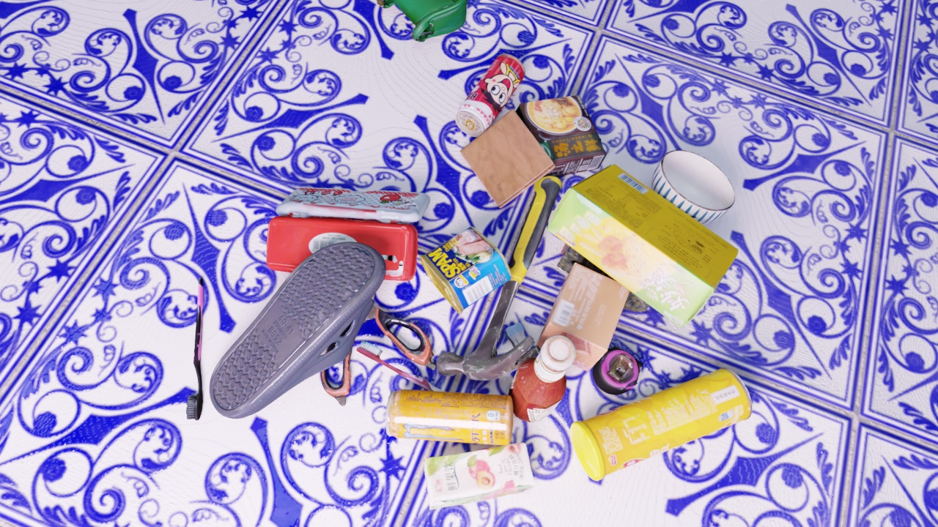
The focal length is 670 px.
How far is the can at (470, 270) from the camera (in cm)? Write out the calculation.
Edges: (436, 287), (496, 248)
Physical span parallel to the image plane ≈ 9.3 cm
Span in pixels = √((496 − 436)² + (287 − 248)²) = 72 px
Distance = focal length × physical span ÷ span in pixels = 670 × 9.3 ÷ 72 = 86.5 cm
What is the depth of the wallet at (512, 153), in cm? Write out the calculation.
Edges: (485, 130), (528, 187)
Physical span parallel to the image plane ≈ 10.3 cm
Span in pixels = √((528 − 485)² + (187 − 130)²) = 71 px
Distance = focal length × physical span ÷ span in pixels = 670 × 10.3 ÷ 71 = 97.2 cm
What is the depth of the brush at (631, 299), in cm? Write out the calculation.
Edges: (561, 251), (646, 311)
Physical span parallel to the image plane ≈ 13.9 cm
Span in pixels = √((646 − 561)² + (311 − 251)²) = 104 px
Distance = focal length × physical span ÷ span in pixels = 670 × 13.9 ÷ 104 = 89.5 cm
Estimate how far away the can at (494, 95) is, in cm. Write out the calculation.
Edges: (518, 59), (463, 132)
Physical span parallel to the image plane ≈ 13.8 cm
Span in pixels = √((518 − 463)² + (132 − 59)²) = 91 px
Distance = focal length × physical span ÷ span in pixels = 670 × 13.8 ÷ 91 = 101.6 cm
